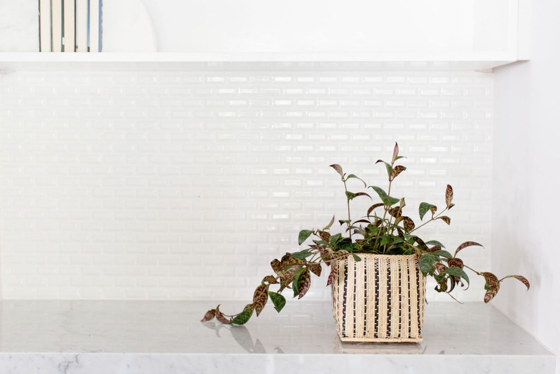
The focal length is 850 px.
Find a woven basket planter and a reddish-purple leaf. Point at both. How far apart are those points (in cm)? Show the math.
Woven basket planter: at (378, 298), depth ≈ 145.5 cm
Reddish-purple leaf: at (260, 298), depth ≈ 146.4 cm
Offset across the image ≈ 20.4 cm
Depth offset = 146.4 - 145.5 = 0.9 cm
Straight-line distance = sqrt(offset across the image^2 + depth offset^2) = sqrt(20.4^2 + 0.9^2) = 20.4 cm
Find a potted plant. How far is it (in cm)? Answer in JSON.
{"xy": [370, 268], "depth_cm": 145.5}
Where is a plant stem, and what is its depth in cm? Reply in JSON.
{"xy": [348, 208], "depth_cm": 151.2}
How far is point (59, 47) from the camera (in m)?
1.587
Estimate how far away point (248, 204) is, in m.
1.752
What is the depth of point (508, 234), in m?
1.637
